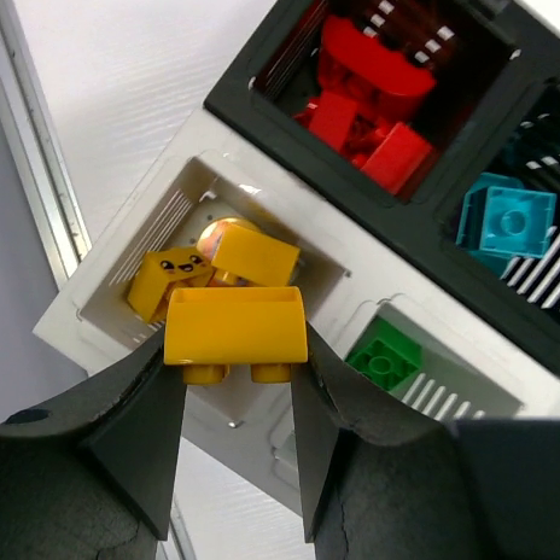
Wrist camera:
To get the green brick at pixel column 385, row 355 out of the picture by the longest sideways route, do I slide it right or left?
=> left
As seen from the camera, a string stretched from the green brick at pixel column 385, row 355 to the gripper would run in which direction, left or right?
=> left
